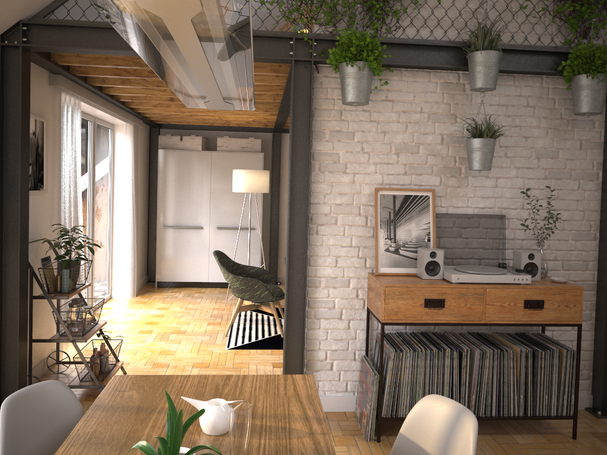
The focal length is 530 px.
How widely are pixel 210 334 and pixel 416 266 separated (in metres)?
2.67

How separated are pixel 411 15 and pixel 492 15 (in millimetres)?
564

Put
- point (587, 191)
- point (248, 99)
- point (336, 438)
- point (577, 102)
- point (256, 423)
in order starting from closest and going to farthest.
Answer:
point (256, 423)
point (248, 99)
point (336, 438)
point (577, 102)
point (587, 191)

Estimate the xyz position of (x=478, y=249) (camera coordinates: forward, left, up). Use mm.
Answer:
(3617, -1202, -307)

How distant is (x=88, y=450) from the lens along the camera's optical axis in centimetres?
151

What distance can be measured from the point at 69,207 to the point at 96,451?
3356 mm

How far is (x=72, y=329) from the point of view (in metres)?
3.74

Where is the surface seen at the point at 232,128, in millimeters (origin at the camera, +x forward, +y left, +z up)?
(8059, 1096, 1181)

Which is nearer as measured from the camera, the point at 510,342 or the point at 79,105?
the point at 510,342

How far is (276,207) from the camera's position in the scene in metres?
8.17

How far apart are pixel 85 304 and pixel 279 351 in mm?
1756

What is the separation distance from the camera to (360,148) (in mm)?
3551

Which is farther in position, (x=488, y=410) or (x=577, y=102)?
(x=577, y=102)

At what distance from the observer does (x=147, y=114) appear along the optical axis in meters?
6.76

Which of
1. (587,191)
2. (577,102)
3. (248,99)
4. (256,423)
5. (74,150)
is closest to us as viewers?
(256,423)

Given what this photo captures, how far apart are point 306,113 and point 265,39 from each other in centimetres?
54

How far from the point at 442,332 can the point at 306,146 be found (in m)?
1.60

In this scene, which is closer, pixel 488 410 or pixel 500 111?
pixel 488 410

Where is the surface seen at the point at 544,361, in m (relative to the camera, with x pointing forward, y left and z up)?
(3.26, -1.49, -0.97)

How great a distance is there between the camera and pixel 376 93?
11.6 ft

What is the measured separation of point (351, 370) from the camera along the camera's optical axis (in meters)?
3.61

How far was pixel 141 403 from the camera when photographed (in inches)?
72.3

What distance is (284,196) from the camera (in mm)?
8259
